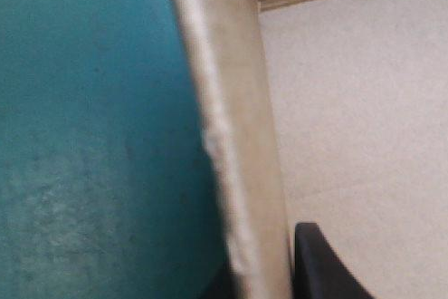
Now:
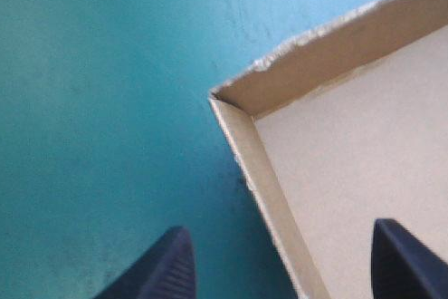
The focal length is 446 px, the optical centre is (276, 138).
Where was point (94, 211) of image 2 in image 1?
out of view
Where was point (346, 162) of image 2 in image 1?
[385, 126]
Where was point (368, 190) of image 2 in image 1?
[418, 187]
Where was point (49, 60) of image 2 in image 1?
out of view
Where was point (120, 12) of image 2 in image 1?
out of view
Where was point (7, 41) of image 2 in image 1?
out of view
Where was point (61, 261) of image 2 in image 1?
out of view
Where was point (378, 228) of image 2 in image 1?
on the gripper
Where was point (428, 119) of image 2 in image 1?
out of view
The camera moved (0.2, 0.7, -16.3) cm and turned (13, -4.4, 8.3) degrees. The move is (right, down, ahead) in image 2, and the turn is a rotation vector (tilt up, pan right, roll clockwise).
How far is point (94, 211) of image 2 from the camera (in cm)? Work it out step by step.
In image 1: out of view, so can't triangulate
Depth by eye ~ 31.8 cm
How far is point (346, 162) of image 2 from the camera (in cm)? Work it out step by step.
In image 1: (385, 126)
Lens distortion: small
With the camera's turn undone = (385, 126) rotated by (-13, 4.4, -8.3) degrees = (429, 210)
Shift in x = 429 - 346 = 83 px
Pixels from centre = 429 - 276 = 153 px
Depth = (focal length * move right - pixels from centre * move ahead) / shift = (446 * 0.2 - 153 * (-16.3)) / 83 = (89.2 - (-2493.9)) / 83 = 2583.1 / 83 = 31.1 cm
